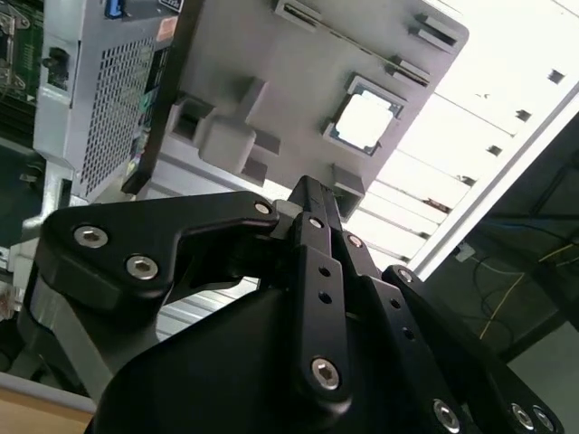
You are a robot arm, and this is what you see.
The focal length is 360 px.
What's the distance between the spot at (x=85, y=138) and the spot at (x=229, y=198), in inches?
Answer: 6.3
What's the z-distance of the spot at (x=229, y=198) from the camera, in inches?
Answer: 4.2
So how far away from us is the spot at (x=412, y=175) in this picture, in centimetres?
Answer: 38.1
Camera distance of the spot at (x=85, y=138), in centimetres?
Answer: 21.8
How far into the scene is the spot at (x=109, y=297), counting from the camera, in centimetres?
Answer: 6.5
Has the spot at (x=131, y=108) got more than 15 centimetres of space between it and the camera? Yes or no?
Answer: yes
